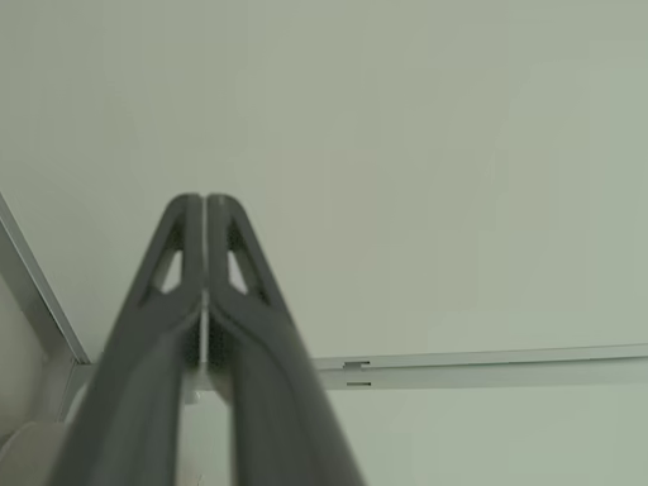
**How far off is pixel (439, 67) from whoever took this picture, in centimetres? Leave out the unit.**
61.4

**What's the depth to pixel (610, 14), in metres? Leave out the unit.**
0.575

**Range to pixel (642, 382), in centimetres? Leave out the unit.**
93.5

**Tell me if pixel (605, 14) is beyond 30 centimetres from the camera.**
Yes.

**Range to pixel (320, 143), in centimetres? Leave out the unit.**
67.1

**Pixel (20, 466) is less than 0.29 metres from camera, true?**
No.

